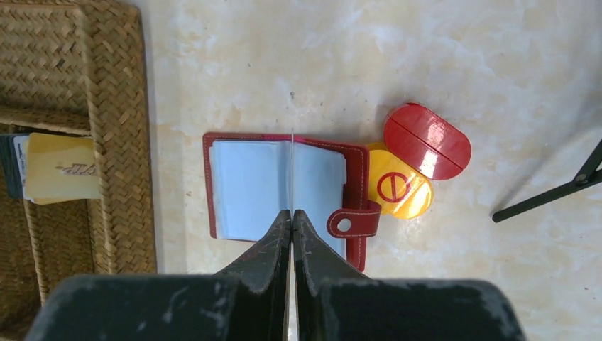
Pixel (270, 237) and pixel (353, 35): which is further from the camera?
pixel (353, 35)
How far into the scene is pixel (94, 74), counting from the camera in millimetres? No need to be exact.
228
Let me know the depth of pixel (66, 155). Answer in millimetres. No need to be exact.
256
Distance of pixel (270, 187) from camera < 200 mm?
nope
Identify the one closer to the camera: pixel (405, 99) or pixel (135, 222).
pixel (405, 99)
How far are pixel (353, 35) and pixel (270, 187) from each other in millimetres? No need to be exact.
141
Estimate how far pixel (135, 222) lies from pixel (94, 74) in the physical scene. Answer in millimetres. No need to be exact.
136
Please determine how far apart pixel (405, 99) and pixel (270, 237) are. Answer in millimetres. No need to be exact.
182
